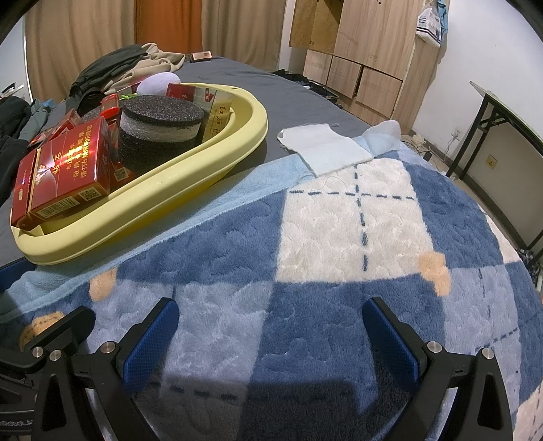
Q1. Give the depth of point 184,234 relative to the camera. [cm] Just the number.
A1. 19.0

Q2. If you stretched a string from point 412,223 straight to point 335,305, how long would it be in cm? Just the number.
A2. 14.1

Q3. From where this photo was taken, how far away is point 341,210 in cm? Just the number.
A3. 23.7

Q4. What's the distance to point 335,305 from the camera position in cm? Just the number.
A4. 16.9

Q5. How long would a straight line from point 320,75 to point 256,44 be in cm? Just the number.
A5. 63.6

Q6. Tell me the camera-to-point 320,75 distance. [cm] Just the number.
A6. 175.6

